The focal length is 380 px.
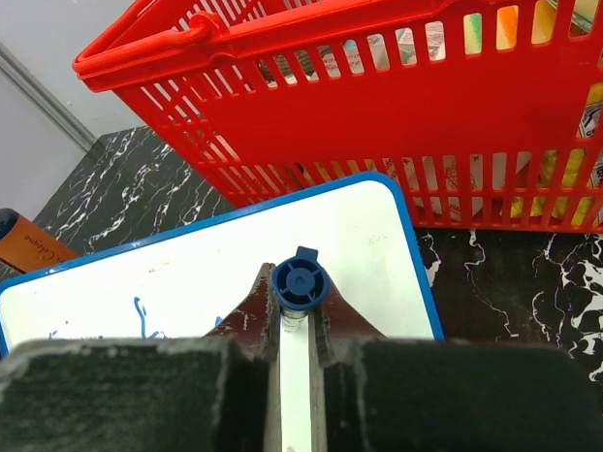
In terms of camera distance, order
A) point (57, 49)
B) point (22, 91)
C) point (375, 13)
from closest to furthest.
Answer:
point (375, 13), point (57, 49), point (22, 91)

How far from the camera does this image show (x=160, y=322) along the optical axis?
25.3 cm

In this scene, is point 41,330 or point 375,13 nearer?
point 375,13

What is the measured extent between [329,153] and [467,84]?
0.12 meters

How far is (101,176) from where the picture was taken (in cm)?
71.6

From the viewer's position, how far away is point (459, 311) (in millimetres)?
308

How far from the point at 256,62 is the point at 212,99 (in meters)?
0.06

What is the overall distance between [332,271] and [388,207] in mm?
52

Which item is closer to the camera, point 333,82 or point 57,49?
point 333,82

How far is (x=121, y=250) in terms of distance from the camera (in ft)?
0.84

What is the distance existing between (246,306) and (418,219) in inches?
10.97

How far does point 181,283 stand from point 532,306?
26.0cm

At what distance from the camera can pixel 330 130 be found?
11.06 inches

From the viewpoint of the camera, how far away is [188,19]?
0.39m

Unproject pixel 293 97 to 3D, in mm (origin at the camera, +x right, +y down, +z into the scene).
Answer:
(-6, -89, 263)

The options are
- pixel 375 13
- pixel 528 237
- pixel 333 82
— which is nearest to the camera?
pixel 375 13

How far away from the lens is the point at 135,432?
0.109ft

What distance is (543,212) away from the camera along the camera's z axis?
0.29 meters

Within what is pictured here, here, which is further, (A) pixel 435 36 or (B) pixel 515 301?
(B) pixel 515 301

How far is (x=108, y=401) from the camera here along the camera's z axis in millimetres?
35

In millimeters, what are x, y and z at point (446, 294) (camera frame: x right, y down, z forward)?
(123, 58, 321)

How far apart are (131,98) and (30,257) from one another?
0.865ft

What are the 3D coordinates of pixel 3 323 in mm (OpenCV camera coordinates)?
(-215, 70, 272)
